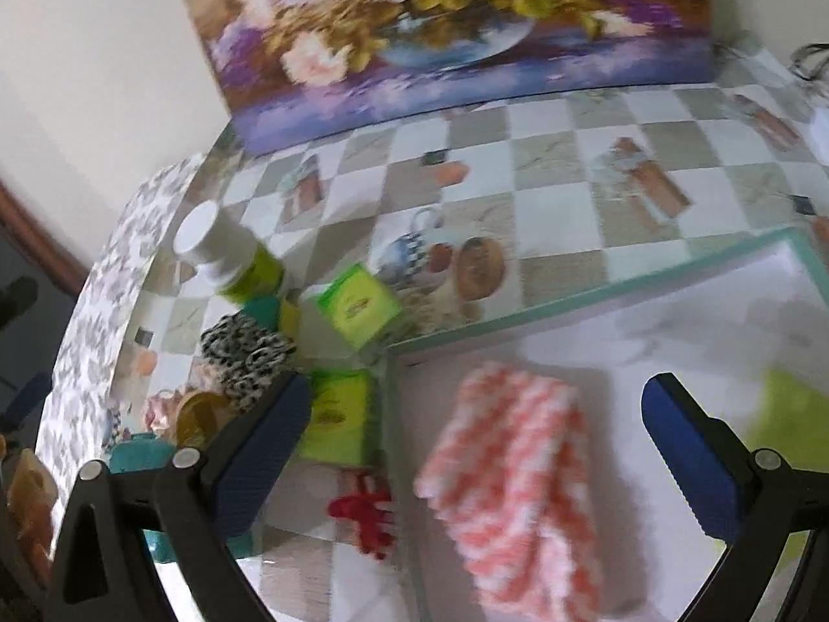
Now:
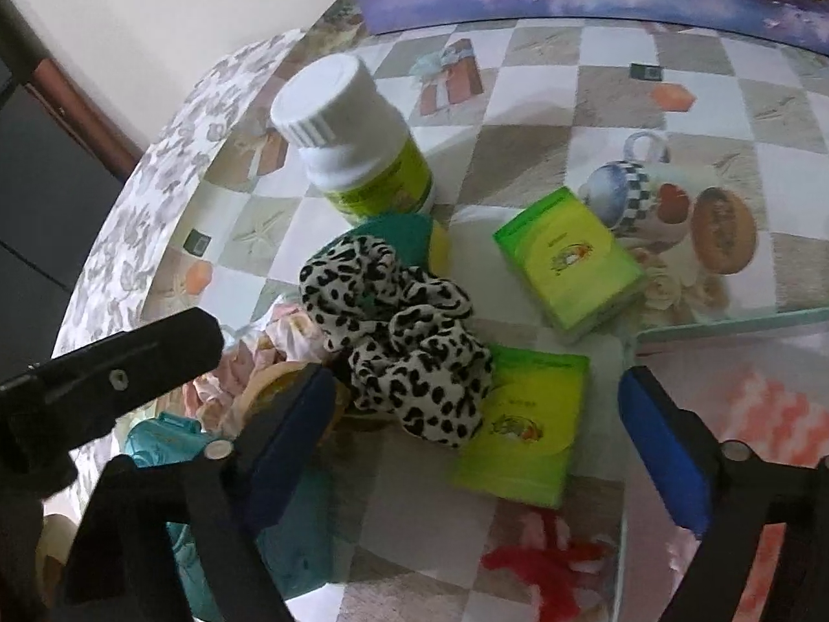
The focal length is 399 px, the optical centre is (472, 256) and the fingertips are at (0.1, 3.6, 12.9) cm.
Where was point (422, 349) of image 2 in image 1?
[260, 370]
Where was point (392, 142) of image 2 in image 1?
[247, 252]
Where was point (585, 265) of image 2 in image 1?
[365, 311]
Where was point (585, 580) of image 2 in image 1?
[387, 516]
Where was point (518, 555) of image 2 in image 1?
[342, 502]
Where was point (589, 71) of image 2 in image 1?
[393, 167]
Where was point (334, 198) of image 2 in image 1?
[223, 294]
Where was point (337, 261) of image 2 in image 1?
[218, 329]
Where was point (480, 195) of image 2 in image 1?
[318, 277]
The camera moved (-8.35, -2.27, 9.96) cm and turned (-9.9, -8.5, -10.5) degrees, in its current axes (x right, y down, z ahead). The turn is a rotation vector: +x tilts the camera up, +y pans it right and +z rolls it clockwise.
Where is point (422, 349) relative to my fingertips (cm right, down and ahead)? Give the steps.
Match in image 1: (260, 370)
Lens distortion: too large to triangulate
Depth by eye ≈ 12.9 cm
Right of the camera = (x - centre x) × depth / focal length = (422 - 472) × 12.9 / 399 = -1.6 cm
Down from the camera = (y - centre y) × depth / focal length = (349 - 256) × 12.9 / 399 = 3.0 cm
Offset = (right, down, depth) - fingertips = (-1.6, 3.0, 12.9) - (0.1, 3.6, 12.9) = (-1.7, -0.6, 0.0) cm
Between the fingers? yes
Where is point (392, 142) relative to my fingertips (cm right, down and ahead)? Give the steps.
Match in image 1: (247, 252)
Lens distortion: too large to triangulate
Depth by eye ≈ 18.2 cm
Right of the camera ≈ -3.8 cm
Down from the camera ≈ -5.5 cm
Offset = (right, down, depth) - fingertips = (-3.8, -5.5, 18.2) - (0.1, 3.6, 12.9) = (-3.9, -9.1, 5.3) cm
Between the fingers? no
